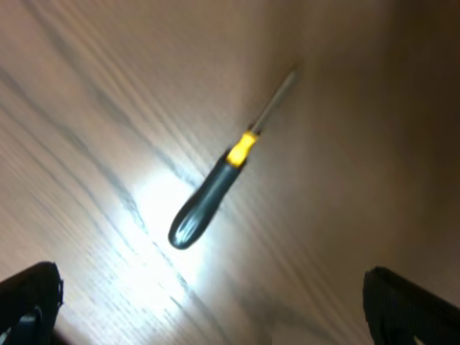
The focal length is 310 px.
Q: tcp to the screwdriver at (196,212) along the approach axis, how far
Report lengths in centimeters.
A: I'd say 11.7 cm.
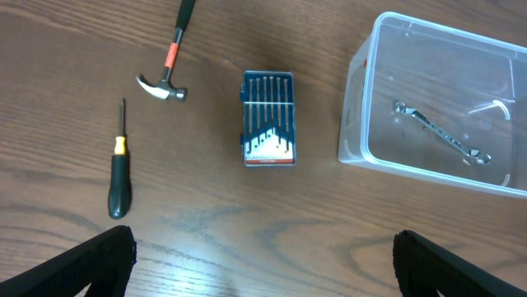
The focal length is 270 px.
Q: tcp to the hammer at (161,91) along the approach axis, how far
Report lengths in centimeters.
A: I'd say 27.8 cm.
